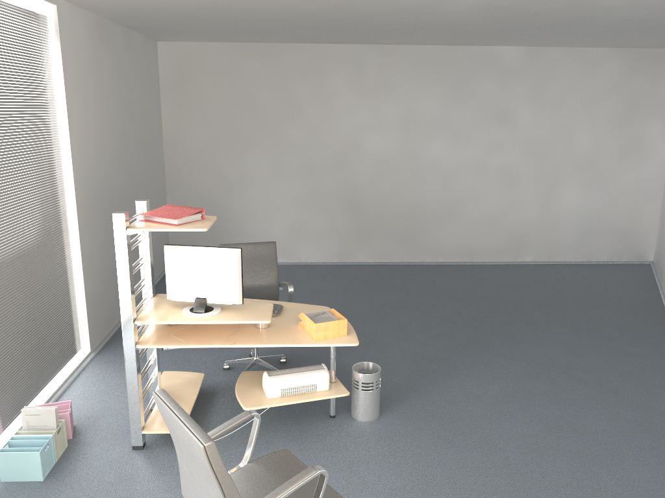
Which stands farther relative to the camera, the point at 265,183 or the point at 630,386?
the point at 265,183

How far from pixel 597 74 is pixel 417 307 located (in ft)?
13.8

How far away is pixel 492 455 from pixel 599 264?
18.2 feet

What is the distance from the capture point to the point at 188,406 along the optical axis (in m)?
4.02

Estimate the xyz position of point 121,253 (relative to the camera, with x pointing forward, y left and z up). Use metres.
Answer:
(3.43, 1.26, -0.03)

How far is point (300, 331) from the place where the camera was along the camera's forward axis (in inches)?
151

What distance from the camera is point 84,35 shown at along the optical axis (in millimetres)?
4990

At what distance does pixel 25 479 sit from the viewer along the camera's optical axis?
3.42 m

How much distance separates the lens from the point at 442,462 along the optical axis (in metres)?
3.65

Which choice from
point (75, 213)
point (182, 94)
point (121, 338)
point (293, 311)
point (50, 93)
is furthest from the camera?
point (182, 94)

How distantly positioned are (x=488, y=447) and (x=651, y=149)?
6086 millimetres

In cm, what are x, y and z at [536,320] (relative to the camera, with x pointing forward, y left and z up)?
(613, -217, -76)

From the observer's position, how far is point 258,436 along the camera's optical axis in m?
3.91

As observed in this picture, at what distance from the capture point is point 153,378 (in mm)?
4136

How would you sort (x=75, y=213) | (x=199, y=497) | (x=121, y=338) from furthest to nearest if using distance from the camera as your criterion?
(x=121, y=338) → (x=75, y=213) → (x=199, y=497)

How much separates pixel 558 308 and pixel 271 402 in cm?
399

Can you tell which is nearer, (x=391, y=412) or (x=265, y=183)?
(x=391, y=412)

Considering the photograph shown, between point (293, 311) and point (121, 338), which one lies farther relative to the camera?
point (121, 338)

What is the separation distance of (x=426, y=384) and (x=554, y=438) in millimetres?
1074

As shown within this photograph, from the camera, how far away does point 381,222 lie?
8134 millimetres

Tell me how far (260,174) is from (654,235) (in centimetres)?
575

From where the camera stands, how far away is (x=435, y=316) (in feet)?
20.4

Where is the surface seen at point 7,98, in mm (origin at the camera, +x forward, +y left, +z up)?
(3841, 2168, 1003)
